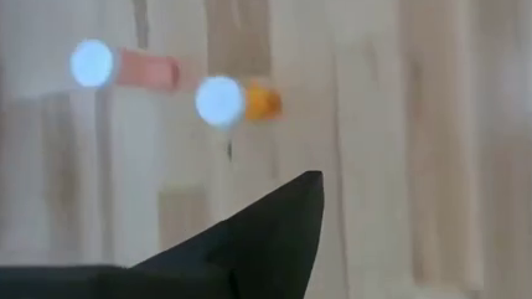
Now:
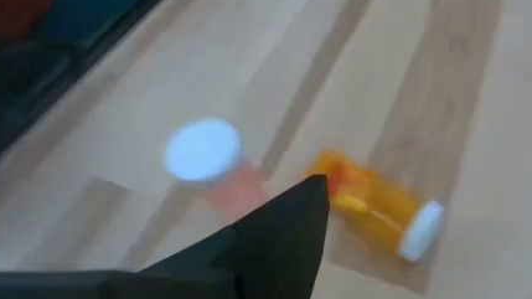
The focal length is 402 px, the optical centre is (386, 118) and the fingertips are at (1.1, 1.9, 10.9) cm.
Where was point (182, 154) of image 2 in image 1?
[83, 69]
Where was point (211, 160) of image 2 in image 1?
[100, 70]
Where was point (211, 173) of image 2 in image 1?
[105, 78]
